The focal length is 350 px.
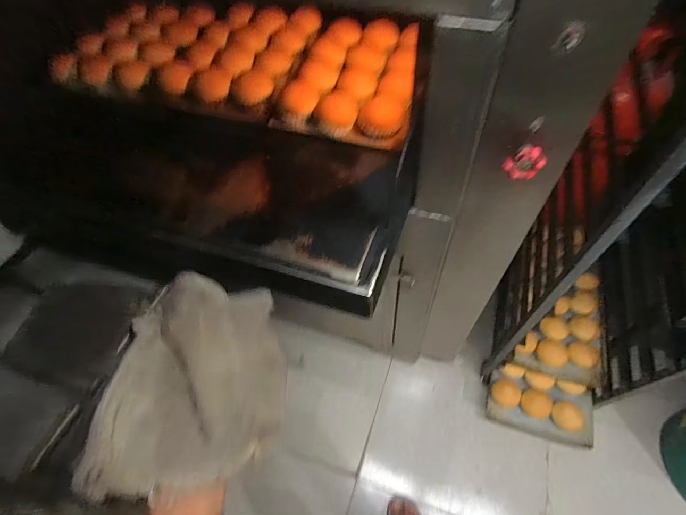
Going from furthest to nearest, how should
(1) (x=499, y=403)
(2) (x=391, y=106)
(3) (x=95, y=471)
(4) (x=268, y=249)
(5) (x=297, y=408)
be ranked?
(5) (x=297, y=408), (1) (x=499, y=403), (2) (x=391, y=106), (4) (x=268, y=249), (3) (x=95, y=471)

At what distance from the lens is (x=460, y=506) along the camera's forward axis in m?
1.103

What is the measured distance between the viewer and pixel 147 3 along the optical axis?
3.642ft

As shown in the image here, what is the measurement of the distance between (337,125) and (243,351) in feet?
1.970

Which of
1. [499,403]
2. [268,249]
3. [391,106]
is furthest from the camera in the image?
[499,403]

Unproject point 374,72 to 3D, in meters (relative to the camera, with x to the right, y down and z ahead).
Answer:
(0.079, -0.457, 0.883)

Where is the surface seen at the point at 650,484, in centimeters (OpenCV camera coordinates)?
(100.2, 74.0, 110.3)

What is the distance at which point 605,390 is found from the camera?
109.6 centimetres

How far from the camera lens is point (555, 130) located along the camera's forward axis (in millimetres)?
941

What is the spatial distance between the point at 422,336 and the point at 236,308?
110.2 centimetres

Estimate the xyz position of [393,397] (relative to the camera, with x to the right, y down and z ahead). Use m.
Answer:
(0.188, 0.520, 1.294)

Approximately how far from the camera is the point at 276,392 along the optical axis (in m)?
0.356

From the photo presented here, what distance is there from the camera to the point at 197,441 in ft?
0.998

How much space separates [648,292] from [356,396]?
3.251 feet

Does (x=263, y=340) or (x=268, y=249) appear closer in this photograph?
(x=263, y=340)

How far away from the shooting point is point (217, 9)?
1.069 metres

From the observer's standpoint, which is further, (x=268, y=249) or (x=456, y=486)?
(x=456, y=486)

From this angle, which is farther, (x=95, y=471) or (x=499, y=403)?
(x=499, y=403)

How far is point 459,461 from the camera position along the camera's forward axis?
115.8cm

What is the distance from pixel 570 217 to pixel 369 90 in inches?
23.33

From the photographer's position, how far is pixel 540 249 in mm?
975

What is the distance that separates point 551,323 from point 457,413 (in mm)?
449

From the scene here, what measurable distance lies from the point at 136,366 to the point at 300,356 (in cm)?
110.4
